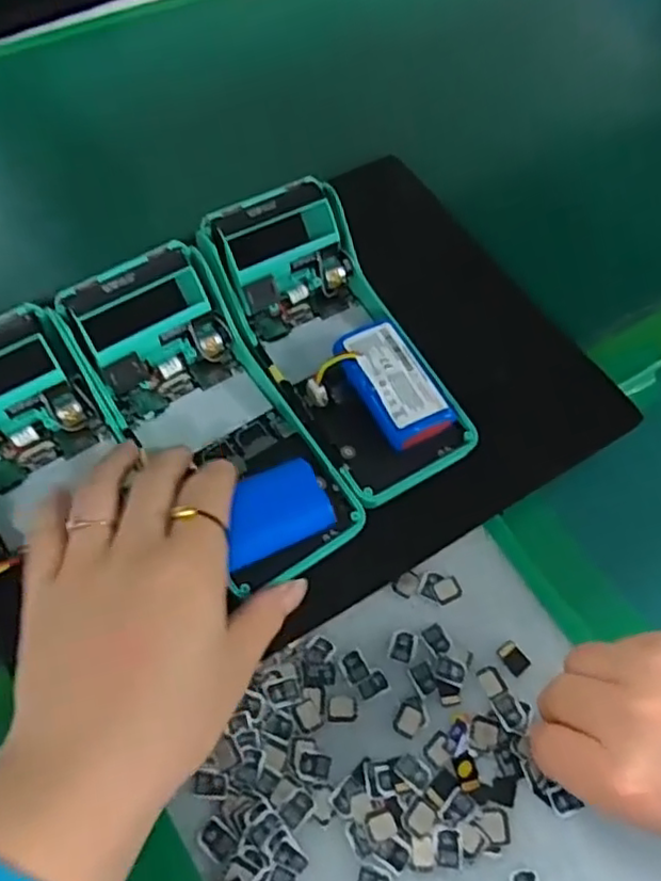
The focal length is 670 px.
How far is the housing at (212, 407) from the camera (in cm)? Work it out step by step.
Edges: (113, 267), (307, 570)
Real size ≈ 17.5 cm
Size in the image = √((307 - 113)² + (570 - 267)²) = 360 px
Distance from the camera = focal length · real size / size in the image = 670 · 17.5 / 360 = 32.6 cm
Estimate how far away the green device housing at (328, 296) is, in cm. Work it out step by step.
Edges: (249, 198), (418, 483)
Real size ≈ 16.8 cm
Size in the image = √((418 - 249)² + (483 - 198)²) = 331 px
Distance from the camera = focal length · real size / size in the image = 670 · 16.8 / 331 = 34.0 cm
